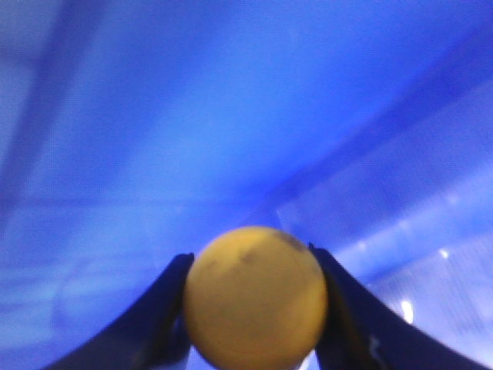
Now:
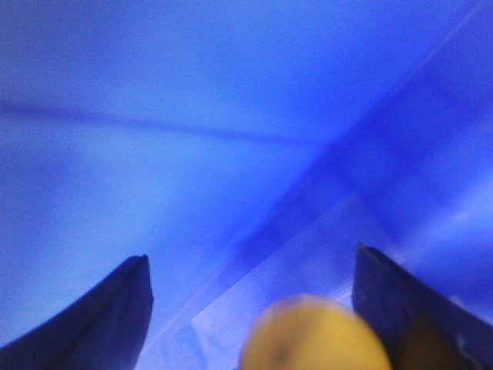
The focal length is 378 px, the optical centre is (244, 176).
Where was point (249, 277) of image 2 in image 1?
[350, 170]
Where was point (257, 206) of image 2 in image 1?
[387, 85]
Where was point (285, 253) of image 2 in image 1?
[403, 143]
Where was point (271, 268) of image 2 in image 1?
[382, 160]
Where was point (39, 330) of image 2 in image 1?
on the gripper
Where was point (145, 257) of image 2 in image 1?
on the gripper
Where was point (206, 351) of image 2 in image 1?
hidden
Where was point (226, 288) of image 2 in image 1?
[319, 182]
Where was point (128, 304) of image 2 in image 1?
on the gripper
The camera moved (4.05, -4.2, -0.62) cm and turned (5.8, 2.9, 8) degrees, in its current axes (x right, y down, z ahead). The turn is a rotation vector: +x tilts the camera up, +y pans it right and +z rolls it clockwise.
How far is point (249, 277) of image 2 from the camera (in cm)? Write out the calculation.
Match in image 1: (350, 170)
Lens distortion: small
With the camera's turn undone = (350, 170) rotated by (-5.8, -2.9, -8) degrees = (331, 195)
Disparity in x = 331 − 249 = 82 px
Pixels from centre = 331 − 244 = 87 px
Depth = (focal length × move right − pixels from centre × move ahead) / disparity = (378 × 4.05 − 87 × (-0.62)) / 82 = (1530.9 − (-53.94)) / 82 = 1584.84 / 82 = 19.3 cm
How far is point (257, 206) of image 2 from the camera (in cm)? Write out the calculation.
Match in image 1: (387, 85)
Lens distortion: small
With the camera's turn undone = (387, 85) rotated by (-5.8, -2.9, -8) degrees = (352, 109)
Disparity in y = 109 − 206 = -97 px
Pixels from centre = 109 − 176 = -67 px
Depth = (focal length × move down − pixels from centre × move ahead) / disparity = (378 × (-4.2) − (-67) × (-0.62)) / (-97) = (-1587.6 − 41.54) / (-97) = -1629.14 / (-97) = 16.8 cm
